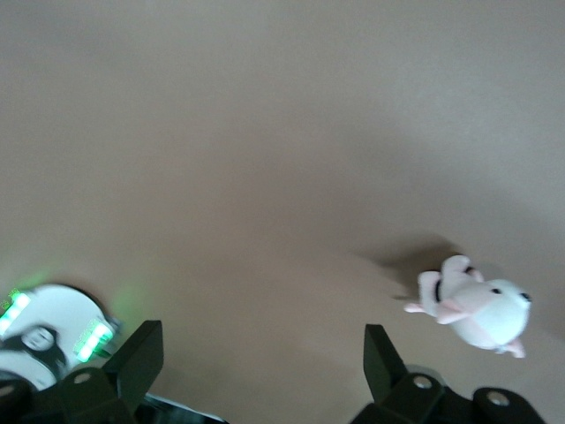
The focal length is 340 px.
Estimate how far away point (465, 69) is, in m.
0.452
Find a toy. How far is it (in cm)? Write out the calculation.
Location: (487, 313)
Endpoints: (460, 337), (490, 280)
Size in the image = √((490 − 460)² + (337 − 280)²) = 64 px
Real size ≈ 10.9 cm
Distance from the camera = focal length × real size / size in the image = 340 × 10.9 / 64 = 57.9 cm
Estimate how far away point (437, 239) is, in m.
0.581
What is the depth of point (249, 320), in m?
0.679
